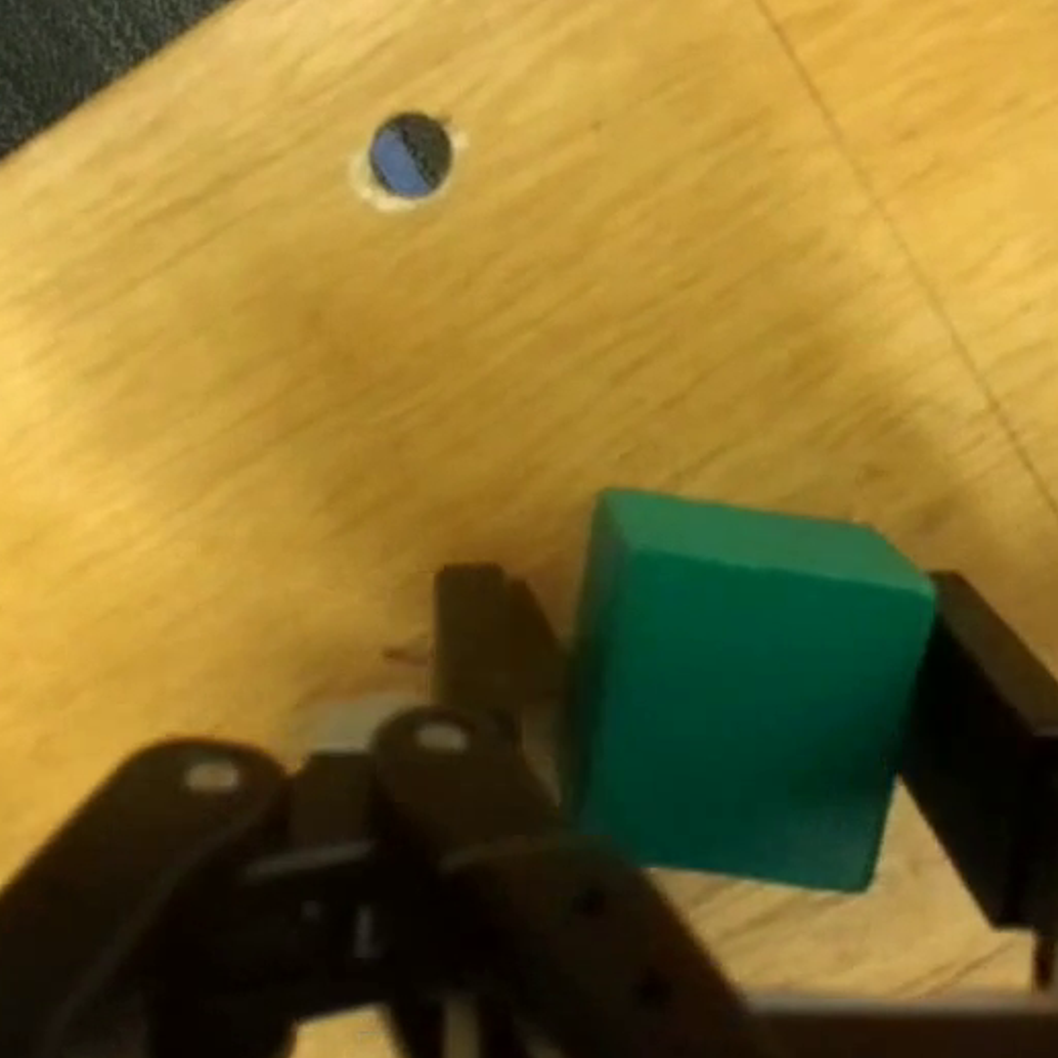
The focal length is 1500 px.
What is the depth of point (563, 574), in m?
0.172
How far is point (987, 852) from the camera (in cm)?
14.0
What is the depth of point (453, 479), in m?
0.169
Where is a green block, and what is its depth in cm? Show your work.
Location: (760, 614)
Endpoints: (717, 872), (771, 514)
Size in the image = √((771 − 717)² + (872 − 514)²) = 362 px
True size ≈ 3.8 cm
Depth = focal length × true size / size in the image = 1500 × 3.8 / 362 = 15.7 cm
